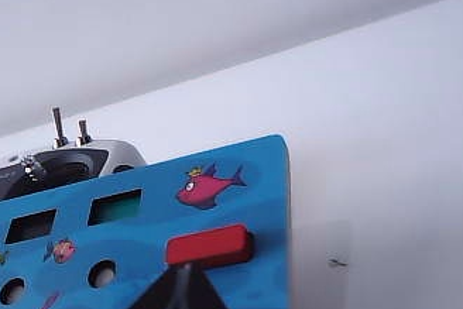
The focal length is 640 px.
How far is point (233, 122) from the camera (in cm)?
47.7
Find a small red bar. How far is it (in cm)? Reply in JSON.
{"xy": [223, 246], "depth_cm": 23.8}
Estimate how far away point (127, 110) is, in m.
0.586
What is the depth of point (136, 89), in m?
0.633
